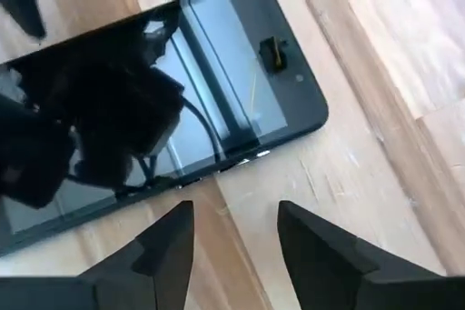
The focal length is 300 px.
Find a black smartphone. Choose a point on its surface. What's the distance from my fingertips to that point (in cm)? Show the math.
Where the fingertips would meet: at (241, 215), depth: about 10.9 cm
Black smartphone: at (89, 126), depth: about 11.5 cm
Forward = object depth - fingertip depth = 11.5 - 10.9 = 0.6 cm
Right of the fingertips: about -5.9 cm
Down from the fingertips: about -3.3 cm
Total distance = sqrt(forward^2 + right^2 + down^2) = sqrt(0.6^2 + (-5.9)^2 + (-3.3)^2) = 6.8 cm
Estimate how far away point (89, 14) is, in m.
0.135
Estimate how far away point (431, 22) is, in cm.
13.6
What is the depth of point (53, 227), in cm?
11.0
